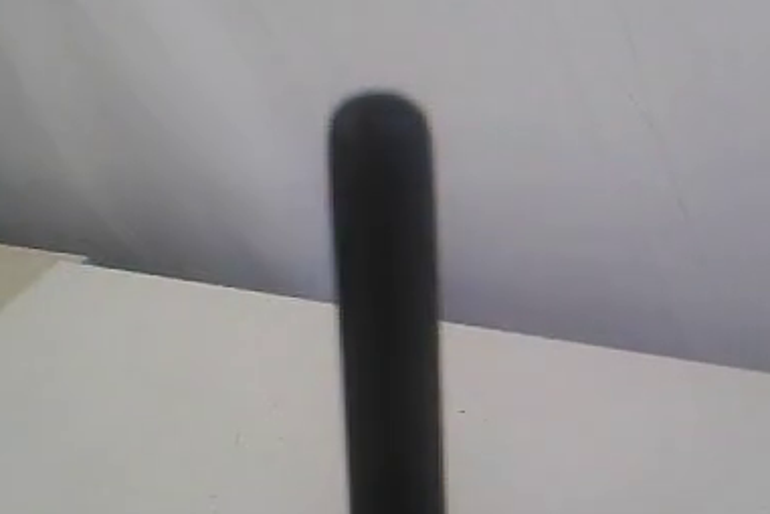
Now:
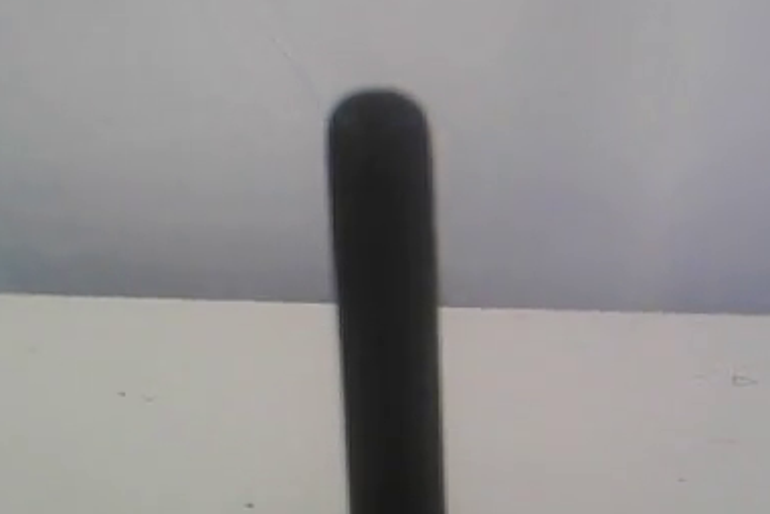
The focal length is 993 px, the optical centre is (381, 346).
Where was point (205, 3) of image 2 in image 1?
[582, 72]
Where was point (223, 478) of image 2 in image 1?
[550, 492]
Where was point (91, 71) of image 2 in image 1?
[471, 121]
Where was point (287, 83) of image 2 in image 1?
[647, 145]
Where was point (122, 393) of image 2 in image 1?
[465, 402]
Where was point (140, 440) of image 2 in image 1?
[479, 446]
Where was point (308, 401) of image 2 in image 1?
[633, 435]
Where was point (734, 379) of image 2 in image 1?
out of view
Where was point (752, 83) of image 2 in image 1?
out of view
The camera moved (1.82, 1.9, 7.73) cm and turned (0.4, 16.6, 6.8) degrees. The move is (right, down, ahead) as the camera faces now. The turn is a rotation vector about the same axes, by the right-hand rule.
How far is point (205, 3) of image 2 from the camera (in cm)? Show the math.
In image 1: (582, 72)
Lens distortion: small
With the camera's turn undone = (582, 72) rotated by (-0.4, -16.6, -6.8) degrees = (259, 78)
Disparity in y = 78 - 3 = 75 px
Pixels from centre = 78 - 346 = -268 px
Depth = (focal length × move down - pixels from centre × move ahead) / disparity = (993 × 1.9 - (-268) × 7.73) / 75 = (1886.7 - (-2071.64)) / 75 = 3958.34 / 75 = 52.8 cm
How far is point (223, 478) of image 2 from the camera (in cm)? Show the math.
In image 1: (550, 492)
Lens distortion: small
With the camera's turn undone = (550, 492) rotated by (-0.4, -16.6, -6.8) degrees = (277, 494)
Disparity in x = 277 - 223 = 54 px
Pixels from centre = 277 - 381 = -104 px
Depth = (focal length × move right - pixels from centre × move ahead) / disparity = (993 × 1.82 - (-104) × 7.73) / 54 = (1807.26 - (-803.92)) / 54 = 2611.18 / 54 = 48.4 cm
